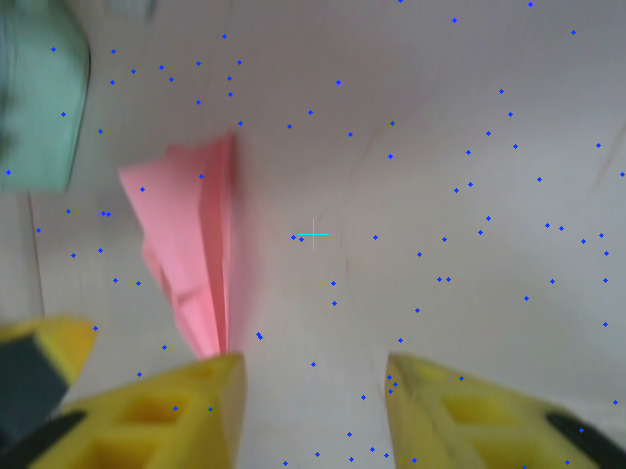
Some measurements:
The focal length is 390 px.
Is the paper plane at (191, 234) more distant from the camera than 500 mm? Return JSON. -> {"answer": false}
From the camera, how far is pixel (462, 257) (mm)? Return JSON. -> {"answer_mm": 182}
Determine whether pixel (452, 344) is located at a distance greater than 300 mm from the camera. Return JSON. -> {"answer": false}
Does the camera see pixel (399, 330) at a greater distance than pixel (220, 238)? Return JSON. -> {"answer": false}
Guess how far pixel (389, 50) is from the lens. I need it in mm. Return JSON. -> {"answer_mm": 199}
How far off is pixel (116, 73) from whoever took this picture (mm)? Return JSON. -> {"answer_mm": 412}
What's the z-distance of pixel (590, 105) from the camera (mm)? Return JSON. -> {"answer_mm": 146}
